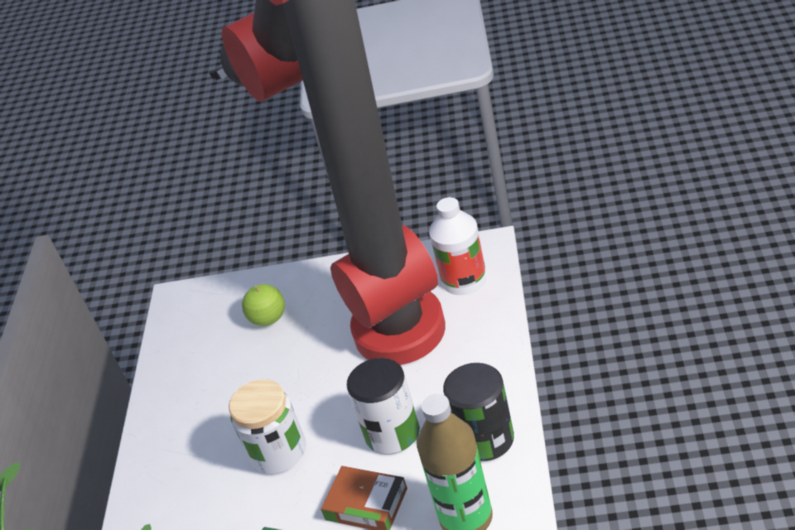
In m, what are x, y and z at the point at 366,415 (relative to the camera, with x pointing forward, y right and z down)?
(1.396, -0.038, 0.186)

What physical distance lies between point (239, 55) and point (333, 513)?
22.46 inches

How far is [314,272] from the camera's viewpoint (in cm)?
173.9

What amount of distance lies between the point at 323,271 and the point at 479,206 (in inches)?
46.91

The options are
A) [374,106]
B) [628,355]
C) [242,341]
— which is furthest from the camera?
[628,355]

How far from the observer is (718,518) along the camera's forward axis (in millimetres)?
2076

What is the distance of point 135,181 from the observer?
3.268 metres

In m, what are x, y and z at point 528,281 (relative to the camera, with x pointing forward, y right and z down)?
(2.635, 0.307, 0.040)

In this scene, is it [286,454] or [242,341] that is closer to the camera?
[286,454]

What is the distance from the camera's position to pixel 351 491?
1384mm

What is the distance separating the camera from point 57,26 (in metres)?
4.103

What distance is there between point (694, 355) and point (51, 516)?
4.484 feet

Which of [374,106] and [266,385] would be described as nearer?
[374,106]

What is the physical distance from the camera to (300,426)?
1.468 m

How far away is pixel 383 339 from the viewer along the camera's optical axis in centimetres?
155.3

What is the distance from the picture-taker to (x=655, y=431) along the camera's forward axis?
2.248 metres

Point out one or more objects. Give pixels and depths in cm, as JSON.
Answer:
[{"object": "can", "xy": [481, 407], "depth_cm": 133.6}, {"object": "bottle", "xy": [457, 249], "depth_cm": 157.6}]

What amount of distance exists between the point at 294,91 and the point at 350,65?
88.67 inches
